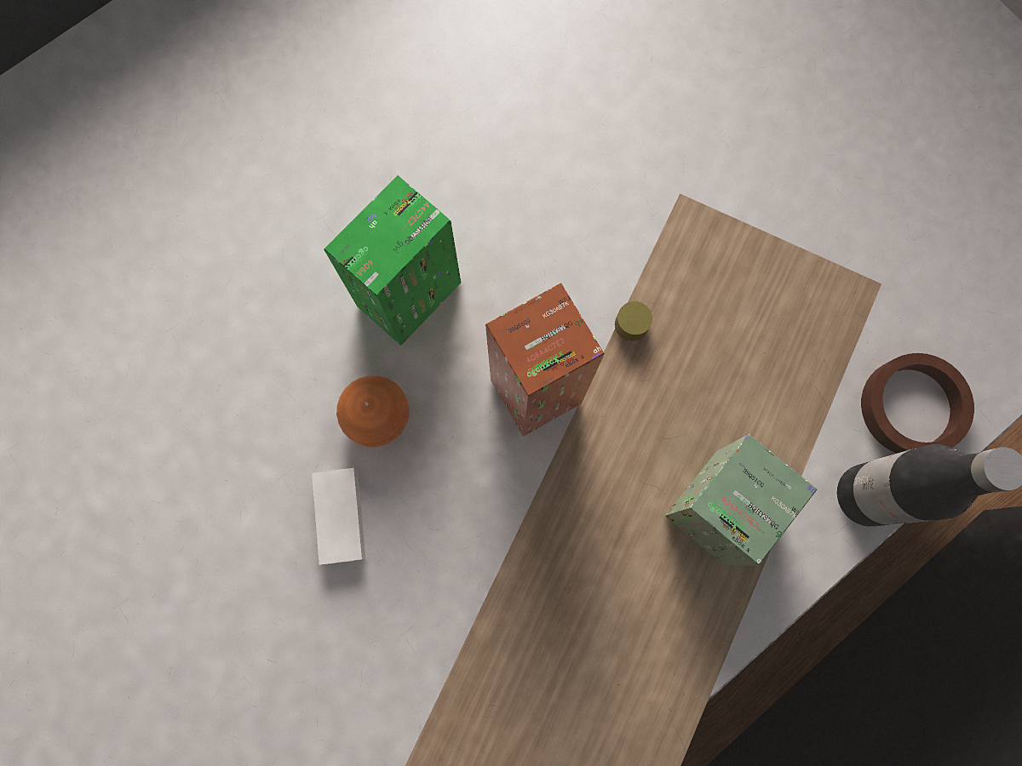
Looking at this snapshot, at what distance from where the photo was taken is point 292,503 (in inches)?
32.04

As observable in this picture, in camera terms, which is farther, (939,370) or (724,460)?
(939,370)

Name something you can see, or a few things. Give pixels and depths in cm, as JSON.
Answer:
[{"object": "block", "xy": [338, 516], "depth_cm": 79.0}]

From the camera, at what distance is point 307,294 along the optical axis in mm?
857

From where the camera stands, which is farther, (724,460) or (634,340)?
(634,340)

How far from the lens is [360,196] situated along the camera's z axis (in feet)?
2.885

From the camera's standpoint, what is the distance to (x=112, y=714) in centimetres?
77.4

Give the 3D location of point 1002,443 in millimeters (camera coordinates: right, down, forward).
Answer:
(1018, 126, 1765)

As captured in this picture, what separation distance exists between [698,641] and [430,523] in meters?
0.272

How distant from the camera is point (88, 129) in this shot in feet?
2.933

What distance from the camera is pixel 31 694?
777 millimetres

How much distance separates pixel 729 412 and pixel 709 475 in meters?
0.112

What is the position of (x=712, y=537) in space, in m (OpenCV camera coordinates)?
(0.173, 0.133, 0.733)

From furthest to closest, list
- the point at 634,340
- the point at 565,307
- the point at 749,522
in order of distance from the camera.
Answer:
1. the point at 634,340
2. the point at 749,522
3. the point at 565,307

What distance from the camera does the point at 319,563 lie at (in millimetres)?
781

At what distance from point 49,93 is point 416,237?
0.495 metres

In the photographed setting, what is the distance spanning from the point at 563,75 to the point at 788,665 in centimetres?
126.5

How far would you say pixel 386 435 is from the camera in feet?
2.561
